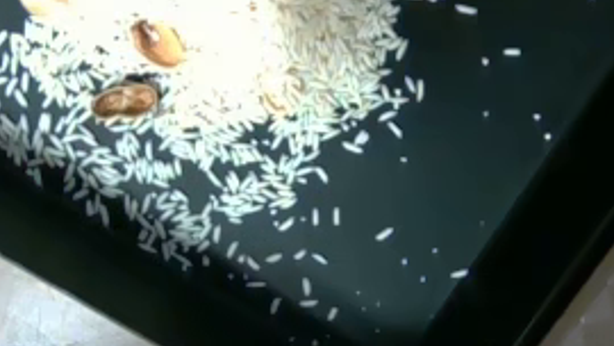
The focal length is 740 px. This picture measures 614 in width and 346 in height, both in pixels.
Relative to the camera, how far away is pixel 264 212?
250mm

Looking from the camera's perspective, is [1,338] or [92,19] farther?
[1,338]

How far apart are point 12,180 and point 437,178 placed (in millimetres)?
140

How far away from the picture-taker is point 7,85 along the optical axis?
0.239 m

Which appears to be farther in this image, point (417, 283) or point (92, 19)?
point (417, 283)

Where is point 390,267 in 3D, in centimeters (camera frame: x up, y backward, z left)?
(-3.3, -25.5, -2.9)

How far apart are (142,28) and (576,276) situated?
171 millimetres

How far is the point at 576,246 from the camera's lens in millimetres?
224

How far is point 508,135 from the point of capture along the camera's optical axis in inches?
9.80

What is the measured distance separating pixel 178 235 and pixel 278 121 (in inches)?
2.01

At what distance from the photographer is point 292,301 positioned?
0.840 ft

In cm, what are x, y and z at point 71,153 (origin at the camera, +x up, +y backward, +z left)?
(0.6, -24.4, 7.6)

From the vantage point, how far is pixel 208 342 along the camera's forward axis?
234mm

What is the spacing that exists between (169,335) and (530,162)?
0.132m

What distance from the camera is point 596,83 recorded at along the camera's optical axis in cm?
24.7

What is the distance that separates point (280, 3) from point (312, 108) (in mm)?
35

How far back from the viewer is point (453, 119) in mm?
247

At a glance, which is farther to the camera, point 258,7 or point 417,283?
point 417,283

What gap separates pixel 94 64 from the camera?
23.8 centimetres

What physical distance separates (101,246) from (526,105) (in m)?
0.149

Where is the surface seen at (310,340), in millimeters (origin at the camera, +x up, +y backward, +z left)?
(-58, -259, -1)
